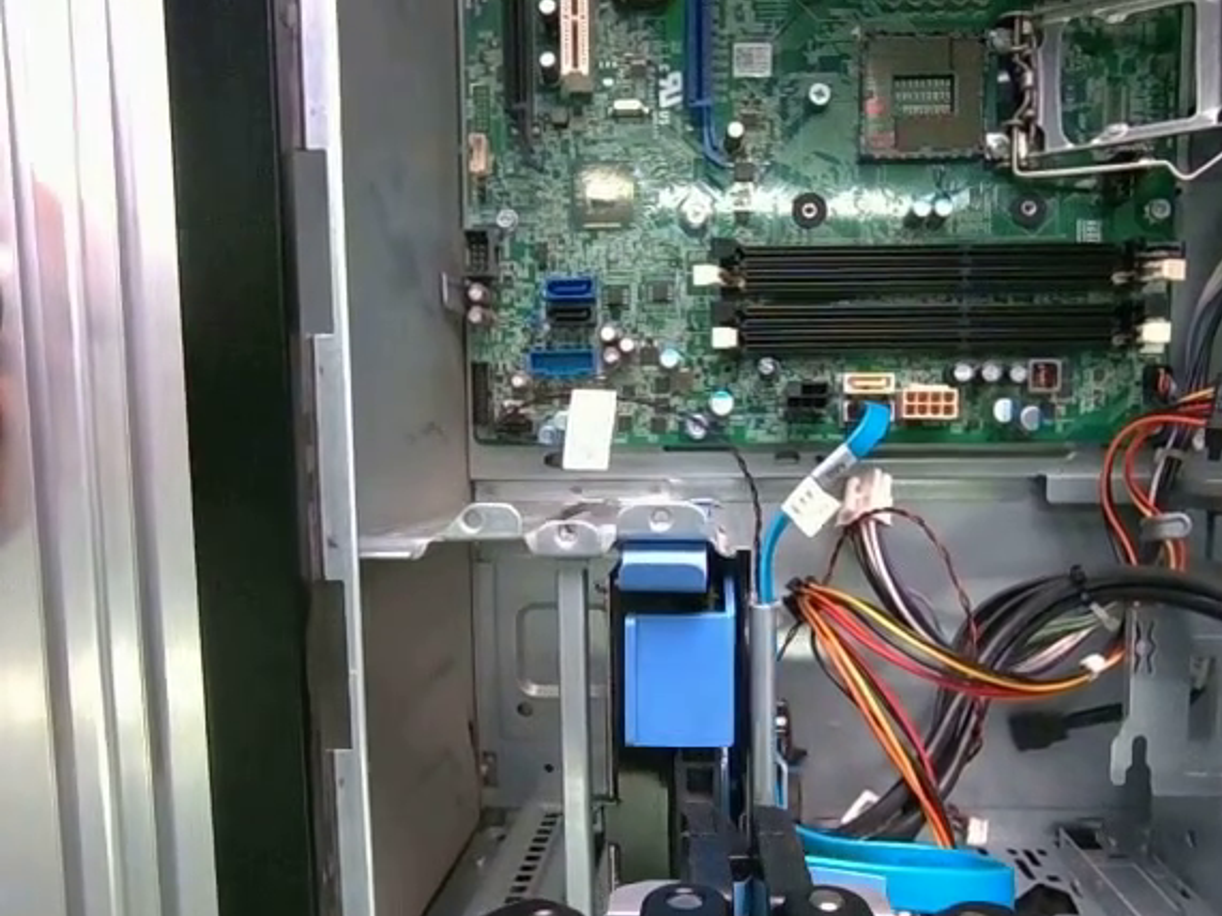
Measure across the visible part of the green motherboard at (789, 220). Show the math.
Real size ≈ 24.4 cm
Endpoints: (465, 220), (1173, 220)
Apparent size = 1173 - 465 = 708 px
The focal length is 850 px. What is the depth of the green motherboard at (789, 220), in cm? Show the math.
Distance = focal length · real size / apparent size = 850 · 24.4 / 708 = 29.3 cm
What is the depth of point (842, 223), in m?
0.291
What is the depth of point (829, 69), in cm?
28.7
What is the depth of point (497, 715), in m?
0.324
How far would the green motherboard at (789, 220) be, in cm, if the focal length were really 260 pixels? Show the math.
Distance = focal length · real size / apparent size = 260 · 24.4 / 708 = 9.0 cm
